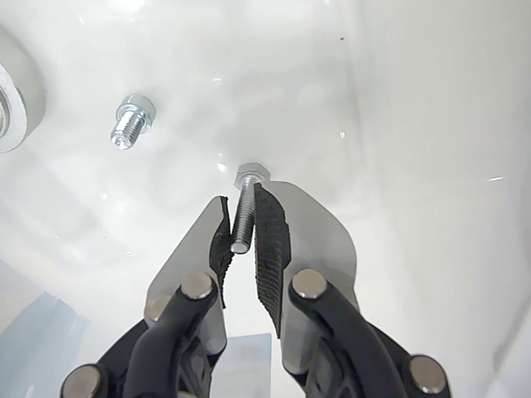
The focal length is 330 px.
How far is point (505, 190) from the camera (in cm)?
14.7
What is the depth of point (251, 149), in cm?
13.5
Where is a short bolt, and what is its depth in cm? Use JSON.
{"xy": [129, 121], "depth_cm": 12.0}
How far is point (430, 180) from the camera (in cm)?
14.5
